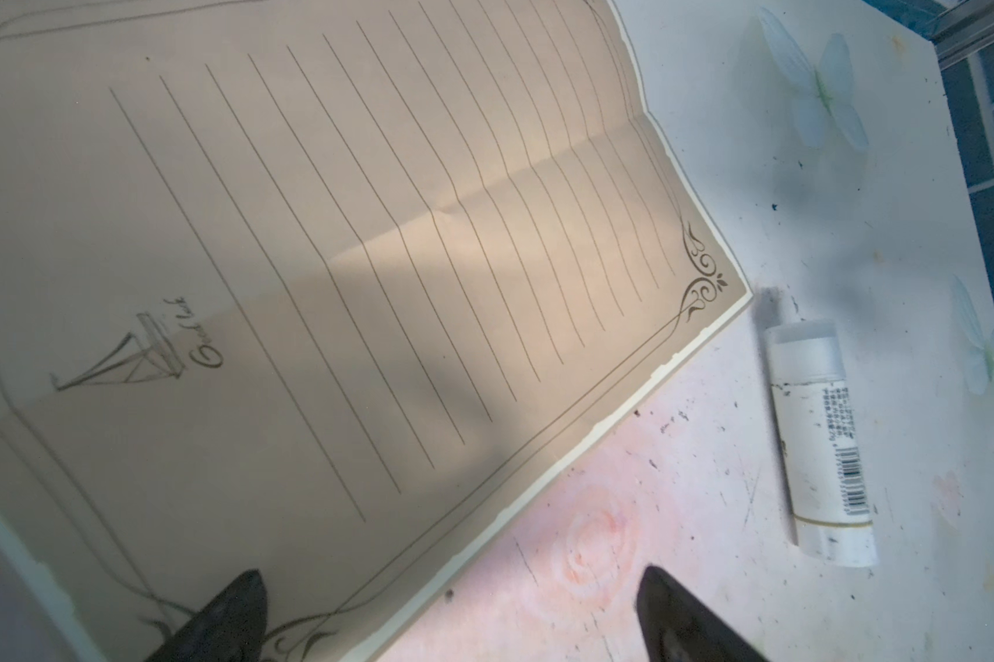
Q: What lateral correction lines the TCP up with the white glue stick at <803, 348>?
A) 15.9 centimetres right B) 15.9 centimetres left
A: A
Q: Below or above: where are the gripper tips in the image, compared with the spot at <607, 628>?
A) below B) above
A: B
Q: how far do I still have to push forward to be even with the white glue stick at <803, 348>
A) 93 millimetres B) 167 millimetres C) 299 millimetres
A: A
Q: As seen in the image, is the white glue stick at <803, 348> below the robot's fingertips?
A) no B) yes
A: A
